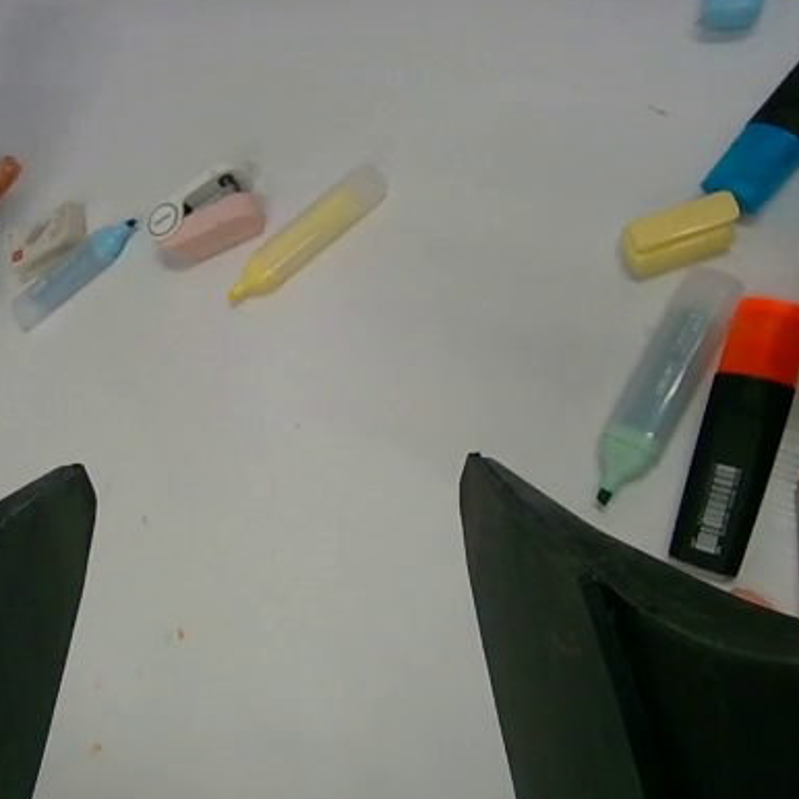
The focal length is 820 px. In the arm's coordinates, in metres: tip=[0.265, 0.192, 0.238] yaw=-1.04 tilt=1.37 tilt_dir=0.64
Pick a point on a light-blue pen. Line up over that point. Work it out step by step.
Light-blue pen: at (44, 294)
Where the gripper would land: (559, 638)
Gap right in the picture ≈ -0.288 m
Gap up in the picture ≈ 0.232 m
Picture right, in the arm's axes = (cos(yaw), sin(yaw)) = (cos(-1.04), sin(-1.04)) = (0.506, -0.862)
Picture up, in the arm's axes = (-sin(yaw), cos(yaw)) = (0.862, 0.506)
Move = gap right × picture right + gap up × picture up = -0.288 × (0.506, -0.862) + 0.232 × (0.862, 0.506) = (0.054, 0.366) m
Target = tip + move = (0.265, 0.192) + (0.054, 0.366) = (0.319, 0.558) m
Length of the move = √(0.054² + 0.366²) = 0.370 m
Lined up before moving (within 0.02 m)? 0.370 ≥ 0.02, so no
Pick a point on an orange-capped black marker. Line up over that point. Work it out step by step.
Orange-capped black marker: at (752, 388)
Where the gripper would land: (559, 638)
Gap right in the picture ≈ 0.086 m
Gap up in the picture ≈ 0.078 m
Picture right, in the arm's axes = (cos(yaw), sin(yaw)) = (cos(-1.04), sin(-1.04)) = (0.506, -0.862)
Picture up, in the arm's axes = (-sin(yaw), cos(yaw)) = (0.862, 0.506)
Move = gap right × picture right + gap up × picture up = 0.086 × (0.506, -0.862) + 0.078 × (0.862, 0.506) = (0.111, -0.035) m
Target = tip + move = (0.265, 0.192) + (0.111, -0.035) = (0.376, 0.157) m
Length of the move = √(0.111² + (-0.035)²) = 0.116 m
Lined up before moving (within 0.02 m)? 0.116 ≥ 0.02, so no
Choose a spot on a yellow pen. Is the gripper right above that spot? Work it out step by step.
Yellow pen: at (363, 189)
Where the gripper would land: (559, 638)
Gap right in the picture ≈ -0.064 m
Gap up in the picture ≈ 0.229 m
Picture right, in the arm's axes = (cos(yaw), sin(yaw)) = (cos(-1.04), sin(-1.04)) = (0.506, -0.862)
Picture up, in the arm's axes = (-sin(yaw), cos(yaw)) = (0.862, 0.506)
Move = gap right × picture right + gap up × picture up = -0.064 × (0.506, -0.862) + 0.229 × (0.862, 0.506) = (0.165, 0.171) m
Target = tip + move = (0.265, 0.192) + (0.165, 0.171) = (0.430, 0.363) m
Length of the move = √(0.165² + 0.171²) = 0.238 m
Lined up (within 0.02 m)? 0.238 ≥ 0.02, so no
